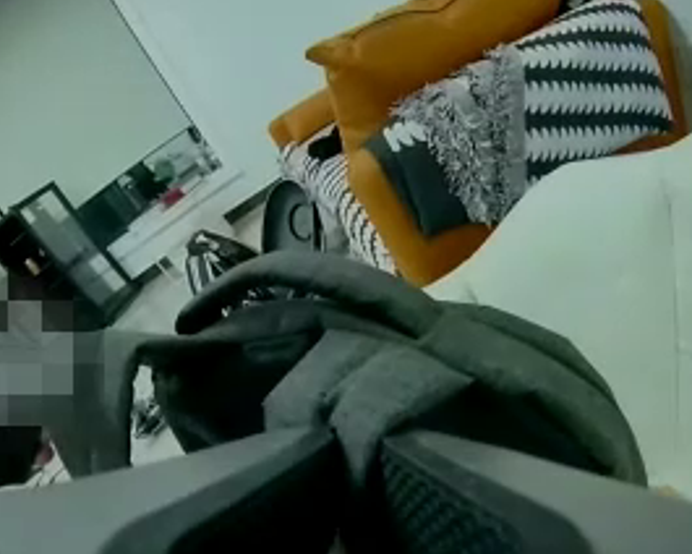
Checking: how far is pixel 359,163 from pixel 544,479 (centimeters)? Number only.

49

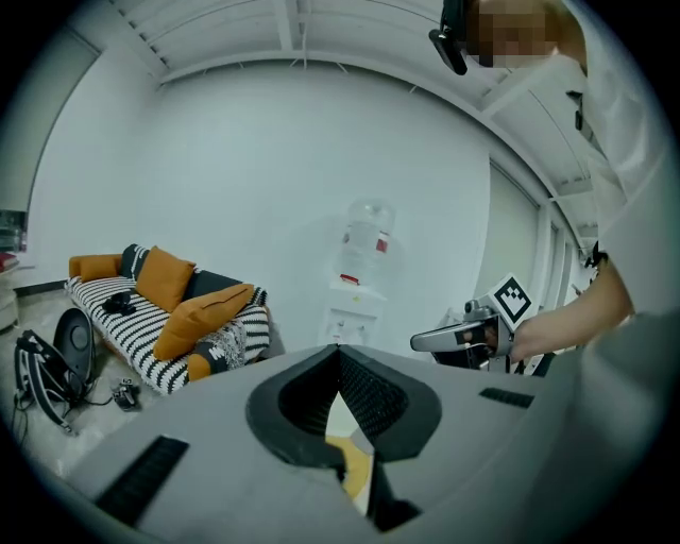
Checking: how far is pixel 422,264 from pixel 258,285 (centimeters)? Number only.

120

